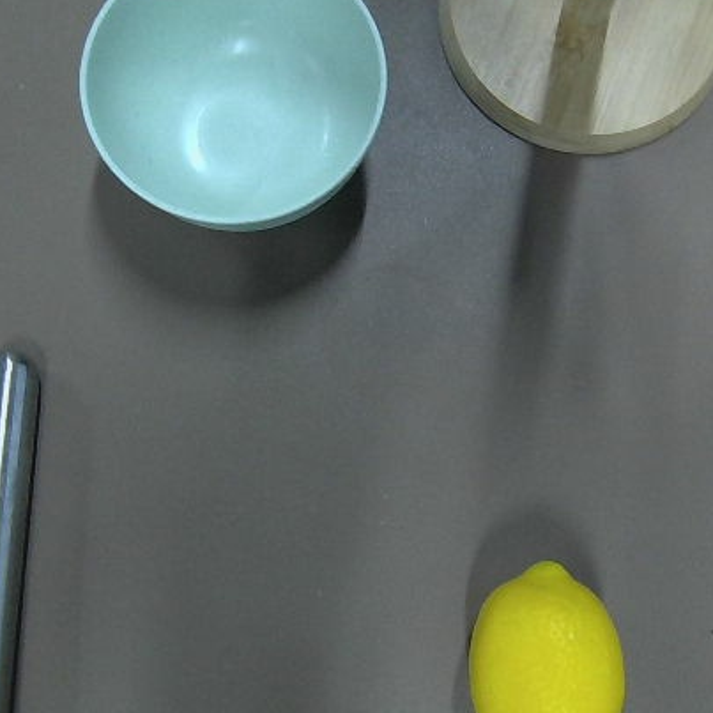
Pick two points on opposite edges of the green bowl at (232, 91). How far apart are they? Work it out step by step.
Physical size ~ 13.0 cm
Opposite edges: (82, 103), (383, 103)
Apparent size = 383 - 82 = 301 px
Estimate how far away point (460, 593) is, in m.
0.383
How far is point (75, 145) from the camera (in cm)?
41.0
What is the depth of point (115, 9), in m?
0.362
